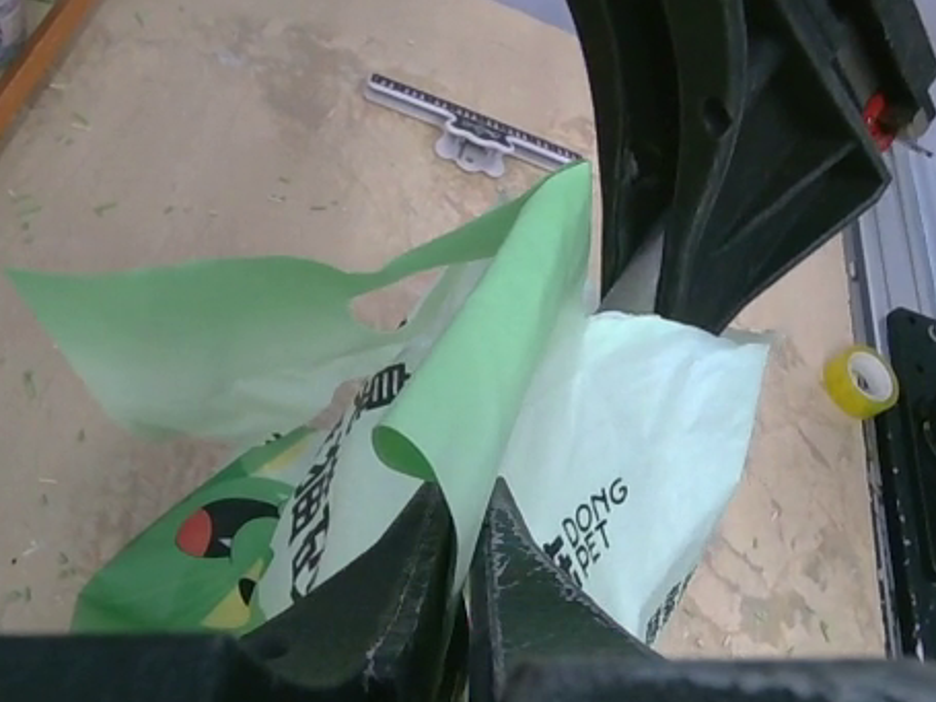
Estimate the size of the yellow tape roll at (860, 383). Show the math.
Actual span ≈ 4.5 cm
Edges: (843, 353), (879, 413)
Span in the image = √((879 - 843)² + (413 - 353)²) = 70 px
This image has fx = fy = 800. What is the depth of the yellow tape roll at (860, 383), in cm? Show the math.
Depth = focal length · actual span / span in the image = 800 · 4.5 / 70 = 51.4 cm
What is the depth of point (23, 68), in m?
0.392
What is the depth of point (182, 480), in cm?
35.2
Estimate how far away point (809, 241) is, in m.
0.224
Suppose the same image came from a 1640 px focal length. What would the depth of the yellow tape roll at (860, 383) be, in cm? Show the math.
Depth = focal length · actual span / span in the image = 1640 · 4.5 / 70 = 105.4 cm
